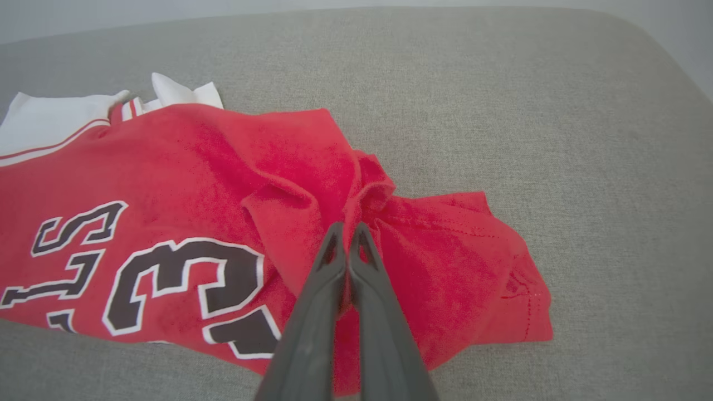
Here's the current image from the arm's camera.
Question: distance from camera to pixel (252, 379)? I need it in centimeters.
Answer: It's about 14.2 cm away.

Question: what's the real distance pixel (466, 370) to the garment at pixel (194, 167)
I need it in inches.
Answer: 7.4 in or so.

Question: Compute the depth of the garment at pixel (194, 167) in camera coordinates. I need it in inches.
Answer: About 6.3 in from the camera.

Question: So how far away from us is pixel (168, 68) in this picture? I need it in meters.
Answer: I'd estimate 0.243 m.

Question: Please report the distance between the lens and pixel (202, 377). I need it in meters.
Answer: 0.142 m.

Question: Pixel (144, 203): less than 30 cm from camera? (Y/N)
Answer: Y

